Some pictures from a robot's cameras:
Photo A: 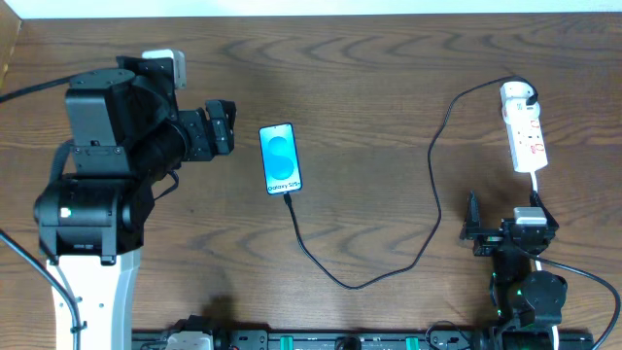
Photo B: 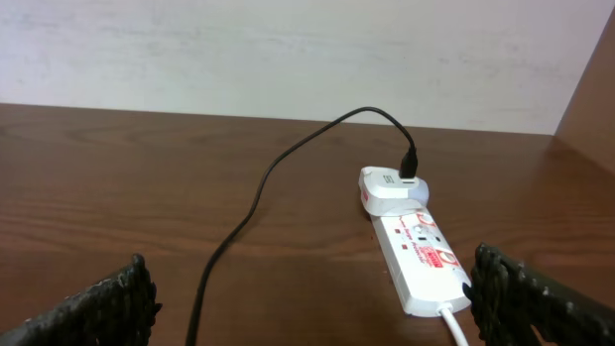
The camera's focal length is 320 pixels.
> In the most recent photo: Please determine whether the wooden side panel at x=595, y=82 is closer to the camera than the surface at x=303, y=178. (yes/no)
No
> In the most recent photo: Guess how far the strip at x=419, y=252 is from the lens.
Approximately 30.2 centimetres
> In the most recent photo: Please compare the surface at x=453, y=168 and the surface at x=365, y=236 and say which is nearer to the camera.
The surface at x=365, y=236
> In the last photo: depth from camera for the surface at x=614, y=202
Approximately 45.9 centimetres
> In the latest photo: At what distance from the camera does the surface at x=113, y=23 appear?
Approximately 51.4 centimetres
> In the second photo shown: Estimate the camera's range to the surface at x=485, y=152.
Approximately 56.7 centimetres
